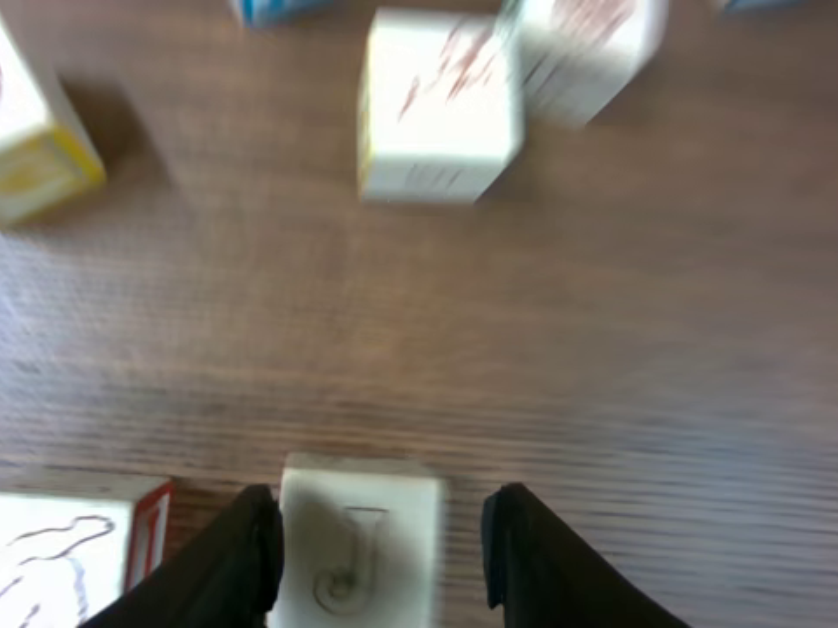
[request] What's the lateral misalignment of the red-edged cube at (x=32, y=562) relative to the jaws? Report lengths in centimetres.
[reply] 6.1 centimetres left
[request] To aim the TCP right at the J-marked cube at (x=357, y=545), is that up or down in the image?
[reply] down
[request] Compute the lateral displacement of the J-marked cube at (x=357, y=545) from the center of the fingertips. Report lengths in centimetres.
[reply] 0.5 centimetres left
